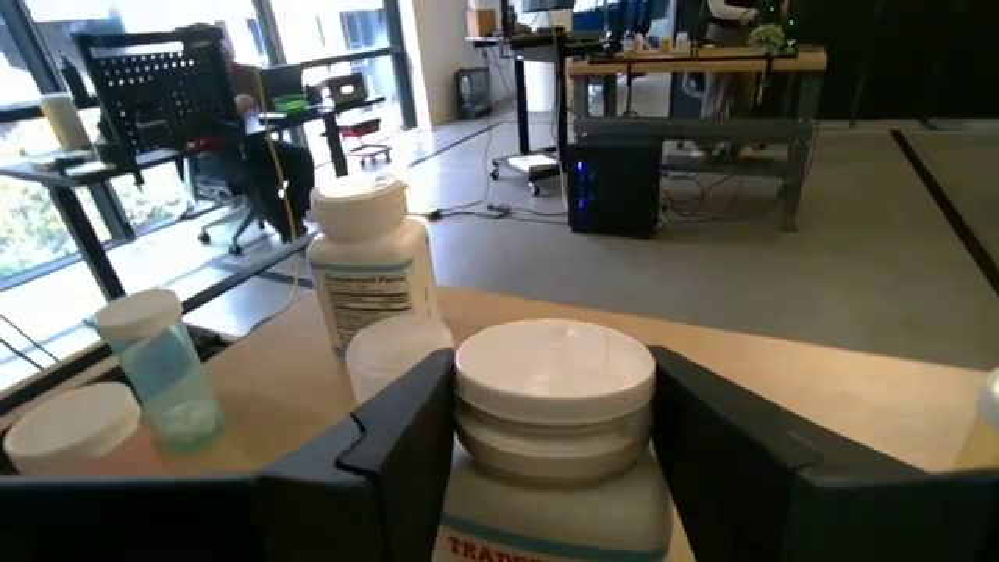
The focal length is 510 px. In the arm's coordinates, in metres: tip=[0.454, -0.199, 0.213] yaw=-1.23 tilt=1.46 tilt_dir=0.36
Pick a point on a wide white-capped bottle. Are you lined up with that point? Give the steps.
Wide white-capped bottle: pixel (550, 422)
Where the gripper would land, going straight down: (558, 366)
Gap right in the picture ~ -0.002 m
Gap up in the picture ~ -0.025 m
Picture right, in the arm's axes = (cos(yaw), sin(yaw)) = (cos(-1.23), sin(-1.23)) = (0.334, -0.942)
Picture up, in the arm's axes = (-sin(yaw), cos(yaw)) = (0.942, 0.334)
Move = gap right * picture right + gap up * picture up = -0.002 * (0.334, -0.942) + (-0.025) * (0.942, 0.334) = (-0.024, -0.006) m
Target = tip + move = (0.454, -0.199) + (-0.024, -0.006) = (0.430, -0.205) m
Length of the move = sqrt((-0.024)**2 + (-0.006)**2) = 0.025 m
Lined up (within 0.02 m)? 0.025 >= 0.02, so no
